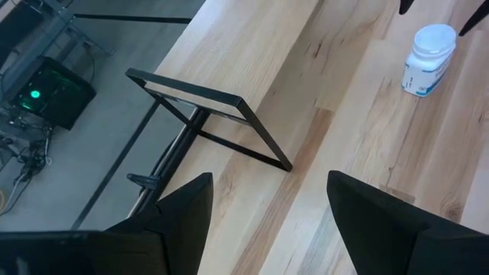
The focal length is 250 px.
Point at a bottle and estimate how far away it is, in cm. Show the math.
Location: (435, 38)
Edges: (415, 94), (441, 24)
Span in the image = sqrt((441 - 415)**2 + (94 - 24)**2) = 75 px
Real span ~ 8.8 cm
Distance = focal length * real span / span in the image = 250 * 8.8 / 75 = 29.3 cm
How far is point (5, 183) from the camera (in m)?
2.465
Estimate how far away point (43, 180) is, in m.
2.236
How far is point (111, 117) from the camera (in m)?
2.248
